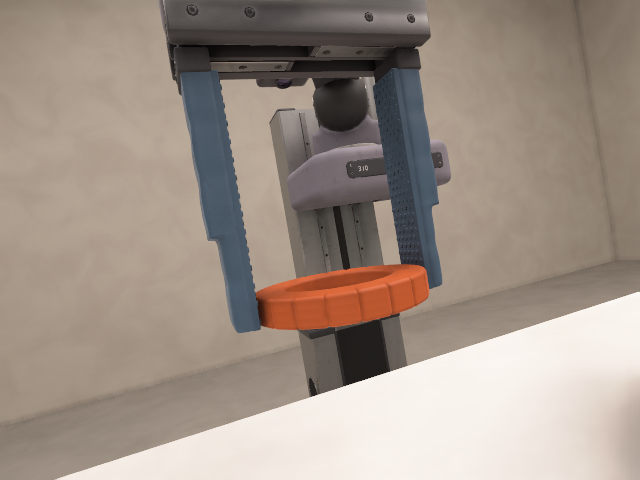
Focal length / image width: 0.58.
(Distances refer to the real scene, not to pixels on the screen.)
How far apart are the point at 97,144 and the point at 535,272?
4.58 metres

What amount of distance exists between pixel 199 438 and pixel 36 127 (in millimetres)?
3338

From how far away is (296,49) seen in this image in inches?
7.63

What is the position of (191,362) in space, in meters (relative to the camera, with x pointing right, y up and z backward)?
(-1.054, -1.005, -3.094)

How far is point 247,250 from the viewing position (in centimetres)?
17.2

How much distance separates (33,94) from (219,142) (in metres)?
3.53

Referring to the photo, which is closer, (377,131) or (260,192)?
(377,131)

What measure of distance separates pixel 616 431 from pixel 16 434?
333.1 cm

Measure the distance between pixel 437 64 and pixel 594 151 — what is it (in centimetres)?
243.5

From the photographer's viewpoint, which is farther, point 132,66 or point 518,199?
point 518,199

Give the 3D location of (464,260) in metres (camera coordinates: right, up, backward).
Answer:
(1.542, -0.219, -4.023)

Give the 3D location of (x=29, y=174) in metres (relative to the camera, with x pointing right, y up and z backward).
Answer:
(-2.146, 0.484, -2.786)

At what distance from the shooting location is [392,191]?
220 millimetres

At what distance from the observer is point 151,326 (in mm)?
3009

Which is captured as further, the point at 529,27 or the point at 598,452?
the point at 529,27

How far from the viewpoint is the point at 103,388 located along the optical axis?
2.88 metres

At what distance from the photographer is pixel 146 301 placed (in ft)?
9.86

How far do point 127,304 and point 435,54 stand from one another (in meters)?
3.85

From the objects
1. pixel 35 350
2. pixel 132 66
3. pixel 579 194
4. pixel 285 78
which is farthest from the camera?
pixel 579 194

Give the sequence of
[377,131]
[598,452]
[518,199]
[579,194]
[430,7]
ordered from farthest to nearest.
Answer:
[579,194], [518,199], [430,7], [377,131], [598,452]

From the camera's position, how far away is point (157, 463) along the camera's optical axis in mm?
316

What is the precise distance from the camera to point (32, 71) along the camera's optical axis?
2820 millimetres

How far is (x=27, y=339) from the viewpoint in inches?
107.83
